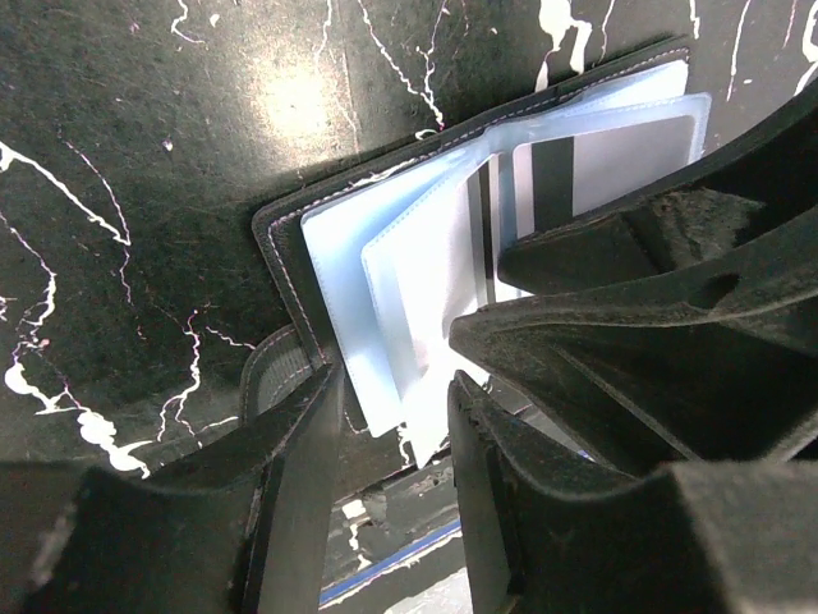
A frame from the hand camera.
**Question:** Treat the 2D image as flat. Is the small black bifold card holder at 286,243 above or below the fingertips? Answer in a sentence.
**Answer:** In the 2D image, the small black bifold card holder at 286,243 is above the fingertips.

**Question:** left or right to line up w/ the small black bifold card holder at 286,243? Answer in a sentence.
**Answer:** Compared with the jaws, the small black bifold card holder at 286,243 is off to the left.

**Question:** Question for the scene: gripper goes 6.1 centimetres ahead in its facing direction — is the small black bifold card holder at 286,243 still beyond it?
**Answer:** Nope

